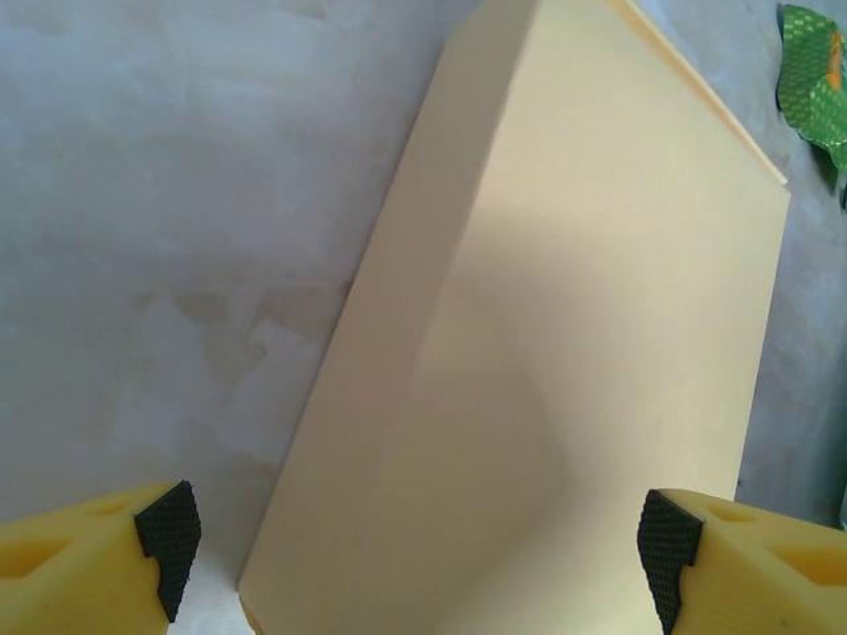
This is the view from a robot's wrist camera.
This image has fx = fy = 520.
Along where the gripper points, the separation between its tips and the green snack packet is 18.9 centimetres.
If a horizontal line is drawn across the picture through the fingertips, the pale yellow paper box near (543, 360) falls above it.
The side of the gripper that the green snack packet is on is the right.
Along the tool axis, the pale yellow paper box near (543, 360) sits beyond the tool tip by 1.3 centimetres.
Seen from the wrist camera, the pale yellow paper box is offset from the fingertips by 2.2 centimetres right.
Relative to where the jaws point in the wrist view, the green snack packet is 6.4 centimetres up.
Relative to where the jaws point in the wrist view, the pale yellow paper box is 2.4 centimetres up.
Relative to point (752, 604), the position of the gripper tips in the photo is higher.
